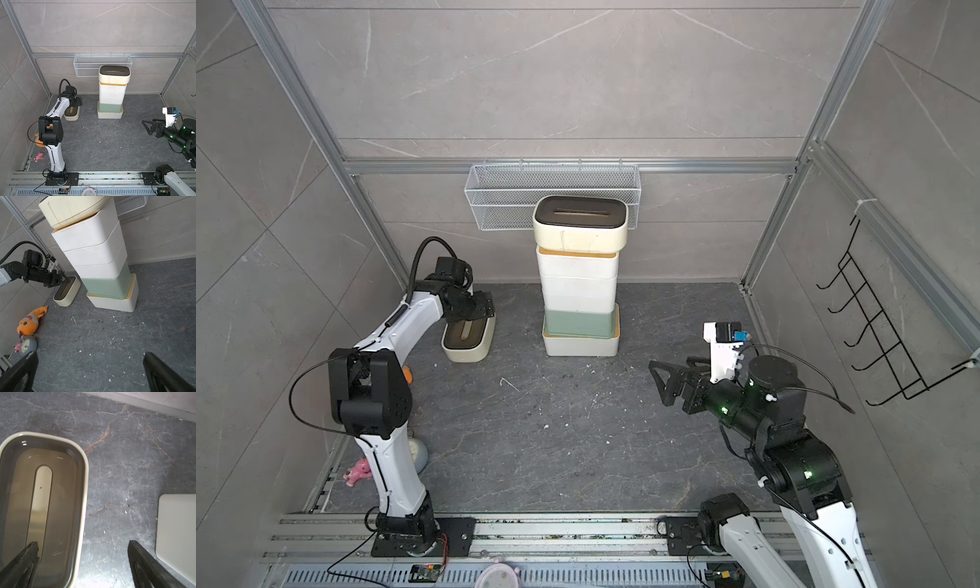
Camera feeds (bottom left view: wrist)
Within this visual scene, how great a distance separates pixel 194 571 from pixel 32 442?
0.281 m

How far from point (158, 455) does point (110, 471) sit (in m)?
0.120

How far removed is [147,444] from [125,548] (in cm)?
21.2

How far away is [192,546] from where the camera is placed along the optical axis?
0.630 feet

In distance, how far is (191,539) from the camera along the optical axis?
7.65 inches

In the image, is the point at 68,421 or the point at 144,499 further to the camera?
the point at 144,499

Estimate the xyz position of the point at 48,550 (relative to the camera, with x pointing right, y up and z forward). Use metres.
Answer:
(-0.062, -0.070, 0.139)

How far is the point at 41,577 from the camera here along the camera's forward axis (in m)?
0.137

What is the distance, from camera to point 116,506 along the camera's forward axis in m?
0.239

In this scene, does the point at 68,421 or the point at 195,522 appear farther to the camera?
the point at 68,421

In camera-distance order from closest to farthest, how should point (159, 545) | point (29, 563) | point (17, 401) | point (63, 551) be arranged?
point (29, 563) → point (63, 551) → point (17, 401) → point (159, 545)

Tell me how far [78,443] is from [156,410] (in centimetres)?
19.9

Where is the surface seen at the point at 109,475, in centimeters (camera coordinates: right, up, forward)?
(2.2, 2.8, 23.6)

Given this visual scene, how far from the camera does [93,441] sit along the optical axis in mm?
229

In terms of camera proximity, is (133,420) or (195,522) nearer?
(195,522)

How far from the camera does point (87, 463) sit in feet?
0.506

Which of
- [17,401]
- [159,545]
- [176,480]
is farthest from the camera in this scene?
[176,480]

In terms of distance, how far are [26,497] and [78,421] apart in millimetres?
172

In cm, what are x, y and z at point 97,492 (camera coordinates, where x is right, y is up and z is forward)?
(-0.2, -0.5, 22.8)

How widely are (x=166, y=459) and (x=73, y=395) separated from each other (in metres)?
0.239

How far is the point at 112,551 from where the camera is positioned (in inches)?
9.22

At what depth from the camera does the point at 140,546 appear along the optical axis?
9.2 cm

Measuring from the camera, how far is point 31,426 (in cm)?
19.6
